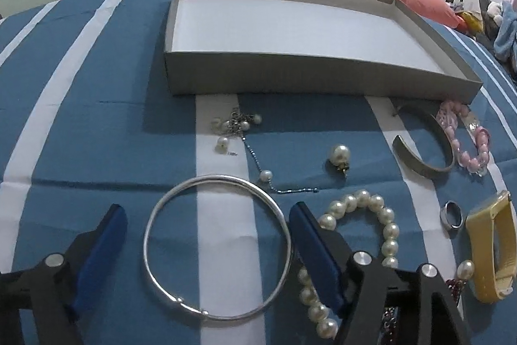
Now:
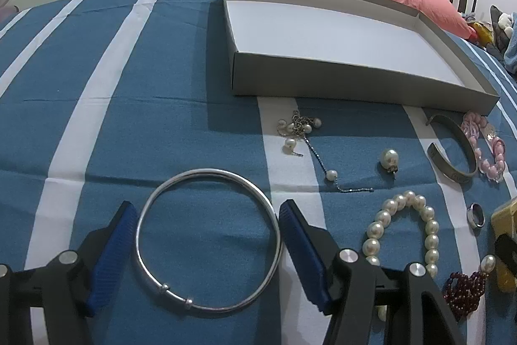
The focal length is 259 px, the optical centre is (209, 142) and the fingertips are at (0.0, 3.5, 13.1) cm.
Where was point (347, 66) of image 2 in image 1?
[299, 58]
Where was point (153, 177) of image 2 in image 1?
[85, 180]
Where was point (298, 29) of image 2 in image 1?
[256, 23]
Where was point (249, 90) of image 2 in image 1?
[187, 89]
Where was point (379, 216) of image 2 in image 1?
[323, 220]
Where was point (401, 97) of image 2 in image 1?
[365, 87]
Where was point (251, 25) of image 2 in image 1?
[204, 22]
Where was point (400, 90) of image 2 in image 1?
[363, 80]
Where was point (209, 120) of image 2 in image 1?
[144, 122]
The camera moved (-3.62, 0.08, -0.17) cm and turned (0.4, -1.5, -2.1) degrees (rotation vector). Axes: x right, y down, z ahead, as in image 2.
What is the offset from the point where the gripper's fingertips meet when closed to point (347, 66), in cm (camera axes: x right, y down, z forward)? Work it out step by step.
Match in image 1: (299, 58)
Lens distortion: too large to triangulate
Depth by eye ≈ 14.6 cm
Right of the camera ≈ 9.0 cm
Down from the camera ≈ -4.9 cm
From the fingertips = (right, down, depth) − fingertips = (9.0, -4.9, 14.6) − (0.0, 3.5, 13.1) = (9.0, -8.4, 1.5) cm
Between the fingers? no
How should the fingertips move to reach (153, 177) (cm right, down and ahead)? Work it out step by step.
Match in image 1: (85, 180)
Lens distortion: too large to triangulate
Depth by eye ≈ 13.6 cm
Right of the camera = (x − centre x) × depth ÷ focal length = (153 − 209) × 13.6 ÷ 259 = -2.9 cm
Down from the camera = (y − centre y) × depth ÷ focal length = (177 − 142) × 13.6 ÷ 259 = 1.8 cm
From the fingertips = (right, down, depth) − fingertips = (-2.9, 1.8, 13.6) − (0.0, 3.5, 13.1) = (-2.9, -1.7, 0.5) cm
Between the fingers? maybe
